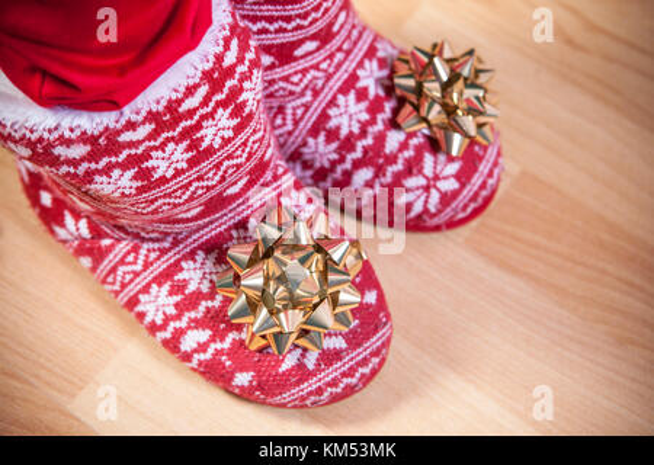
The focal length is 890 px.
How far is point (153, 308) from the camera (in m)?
0.408
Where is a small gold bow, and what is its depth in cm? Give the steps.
Pixel: (292, 282)
Edge pixels: (246, 343), (333, 239)
Size in pixels = √((333 − 246)² + (343 − 239)²) = 136 px
Real size ≈ 5.8 cm
Distance from the camera = focal length × real size / size in pixels = 890 × 5.8 / 136 = 38.0 cm
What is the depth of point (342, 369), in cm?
40.4
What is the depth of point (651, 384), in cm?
46.5
